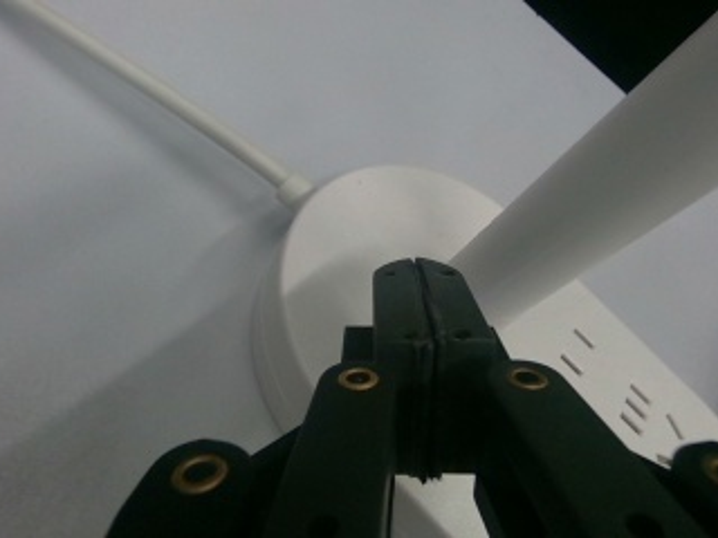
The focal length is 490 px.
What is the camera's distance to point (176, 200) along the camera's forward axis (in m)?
0.15

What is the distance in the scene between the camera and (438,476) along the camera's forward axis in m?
0.08

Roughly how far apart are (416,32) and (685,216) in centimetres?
19.2

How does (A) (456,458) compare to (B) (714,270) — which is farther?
(B) (714,270)

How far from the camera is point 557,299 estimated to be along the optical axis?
0.510 feet

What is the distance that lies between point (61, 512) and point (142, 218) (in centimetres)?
7.8

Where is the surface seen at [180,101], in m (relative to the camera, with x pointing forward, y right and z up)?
(0.153, -0.056, 0.052)

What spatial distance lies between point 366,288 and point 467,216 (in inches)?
2.01

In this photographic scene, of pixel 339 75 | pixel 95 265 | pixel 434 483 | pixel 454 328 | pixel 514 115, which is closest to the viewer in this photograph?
pixel 454 328

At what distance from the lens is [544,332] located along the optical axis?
0.475 feet

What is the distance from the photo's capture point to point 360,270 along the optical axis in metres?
0.13

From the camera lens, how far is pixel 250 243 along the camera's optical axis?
0.15 m

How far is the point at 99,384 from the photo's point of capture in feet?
0.39

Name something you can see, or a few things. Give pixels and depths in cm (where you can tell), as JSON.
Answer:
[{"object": "stem", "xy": [656, 158], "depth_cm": 7.8}, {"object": "white cord", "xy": [158, 93]}]

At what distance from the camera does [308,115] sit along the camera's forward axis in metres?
0.20

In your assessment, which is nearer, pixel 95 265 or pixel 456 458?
pixel 456 458

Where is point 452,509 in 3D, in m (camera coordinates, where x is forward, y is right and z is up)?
(0.104, 0.020, -0.052)

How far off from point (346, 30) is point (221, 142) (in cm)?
12.1
